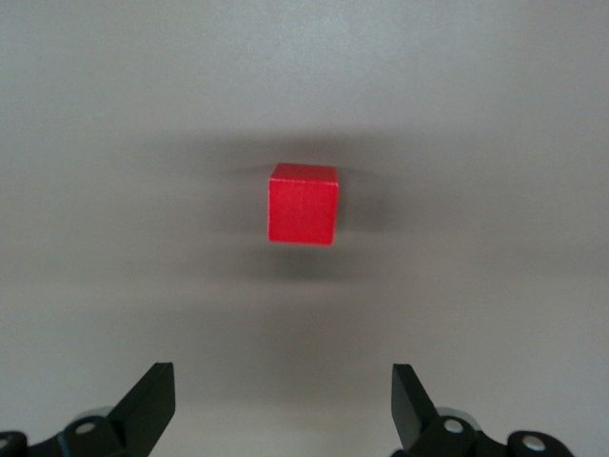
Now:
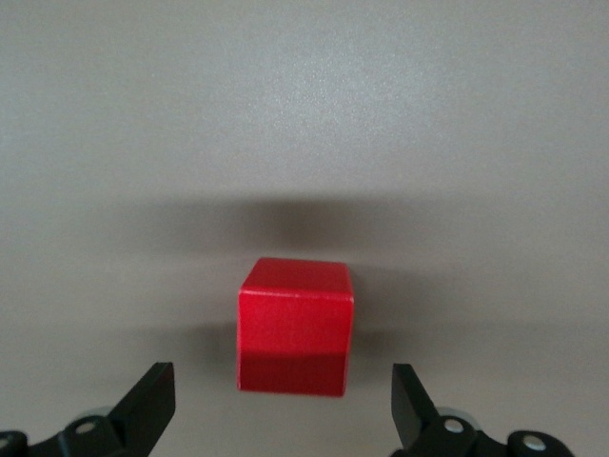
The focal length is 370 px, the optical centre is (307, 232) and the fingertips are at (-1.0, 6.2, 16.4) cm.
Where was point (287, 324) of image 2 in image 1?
[298, 199]
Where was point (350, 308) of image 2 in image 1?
[336, 190]
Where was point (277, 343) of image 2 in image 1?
[292, 210]
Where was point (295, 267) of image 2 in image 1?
[302, 168]
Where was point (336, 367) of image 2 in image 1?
[328, 225]
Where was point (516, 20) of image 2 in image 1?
out of view
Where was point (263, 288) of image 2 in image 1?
[283, 177]
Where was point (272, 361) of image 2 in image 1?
[289, 221]
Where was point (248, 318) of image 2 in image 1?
[274, 195]
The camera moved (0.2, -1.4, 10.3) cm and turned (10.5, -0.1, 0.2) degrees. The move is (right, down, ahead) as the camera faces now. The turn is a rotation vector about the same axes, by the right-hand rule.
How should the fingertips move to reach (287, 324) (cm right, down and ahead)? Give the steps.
In image 1: (298, 199)
Lens distortion: small
With the camera's turn undone = (298, 199) rotated by (-10.5, 0.1, -0.2) degrees = (299, 267)
Parallax in y = 267 - 324 = -57 px
Pixels from centre = 267 - 232 = 35 px
Depth = (focal length * move down - pixels from centre * move ahead) / parallax = (370 * (-1.4) - 35 * 10.3) / (-57) = (-518 - 360.5) / (-57) = -878.5 / (-57) = 15.4 cm
Right of the camera = (x - centre x) * depth / focal length = (287 - 307) * 15.4 / 370 = -0.8 cm
Down from the camera = (y - centre y) * depth / focal length = (324 - 232) * 15.4 / 370 = 3.8 cm
Offset = (right, down, depth) - fingertips = (-0.8, 3.8, 15.4) - (-1.0, 6.2, 16.4) = (0.2, -2.4, -1.0) cm
Between the fingers? no
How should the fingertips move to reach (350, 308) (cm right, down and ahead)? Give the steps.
In image 1: (336, 190)
Lens distortion: small
With the camera's turn undone = (336, 190) rotated by (-10.5, 0.1, -0.2) degrees = (337, 258)
Parallax in y = 258 - 308 = -50 px
Pixels from centre = 258 - 232 = 26 px
Depth = (focal length * move down - pixels from centre * move ahead) / parallax = (370 * (-1.4) - 26 * 10.3) / (-50) = (-518 - 267.8) / (-50) = -785.8 / (-50) = 15.7 cm
Right of the camera = (x - centre x) * depth / focal length = (350 - 307) * 15.7 / 370 = 1.8 cm
Down from the camera = (y - centre y) * depth / focal length = (308 - 232) * 15.7 / 370 = 3.2 cm
Offset = (right, down, depth) - fingertips = (1.8, 3.2, 15.7) - (-1.0, 6.2, 16.4) = (2.8, -3.0, -0.7) cm
Between the fingers? no
